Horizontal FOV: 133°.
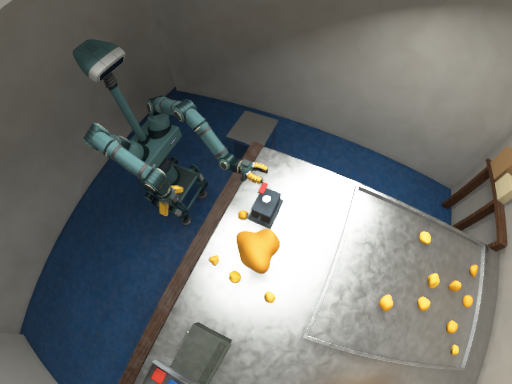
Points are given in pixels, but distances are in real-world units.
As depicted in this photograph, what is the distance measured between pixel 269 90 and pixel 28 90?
2632 mm

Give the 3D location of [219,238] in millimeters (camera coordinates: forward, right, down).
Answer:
(1206, -204, 260)

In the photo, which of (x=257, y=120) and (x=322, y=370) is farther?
(x=257, y=120)

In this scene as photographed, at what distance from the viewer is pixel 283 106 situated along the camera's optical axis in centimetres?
253.6

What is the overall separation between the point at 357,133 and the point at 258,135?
49.76 inches

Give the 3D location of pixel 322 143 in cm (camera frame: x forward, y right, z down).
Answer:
(247.7, 78.2, -57.0)

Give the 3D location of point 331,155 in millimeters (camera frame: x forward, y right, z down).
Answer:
(2393, 859, -415)

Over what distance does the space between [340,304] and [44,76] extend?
9.821ft

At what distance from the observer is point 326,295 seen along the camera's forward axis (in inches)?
40.60

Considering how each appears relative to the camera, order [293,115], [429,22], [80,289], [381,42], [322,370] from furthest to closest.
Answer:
[293,115], [80,289], [381,42], [429,22], [322,370]

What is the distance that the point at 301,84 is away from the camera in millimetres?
2150

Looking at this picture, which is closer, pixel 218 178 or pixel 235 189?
pixel 235 189

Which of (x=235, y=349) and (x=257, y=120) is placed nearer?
(x=235, y=349)

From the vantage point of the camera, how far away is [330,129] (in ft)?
8.202

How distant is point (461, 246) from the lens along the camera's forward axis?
107.7cm

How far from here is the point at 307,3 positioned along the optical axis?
4.443 feet

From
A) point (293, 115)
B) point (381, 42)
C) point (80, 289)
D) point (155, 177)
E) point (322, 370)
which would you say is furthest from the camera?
point (293, 115)

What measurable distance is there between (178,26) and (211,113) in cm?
125.0

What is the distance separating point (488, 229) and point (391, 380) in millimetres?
1687

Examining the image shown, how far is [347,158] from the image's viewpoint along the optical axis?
93.36 inches

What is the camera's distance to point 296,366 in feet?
2.834

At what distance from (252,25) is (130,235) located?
8.041ft

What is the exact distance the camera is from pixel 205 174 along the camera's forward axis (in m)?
2.312
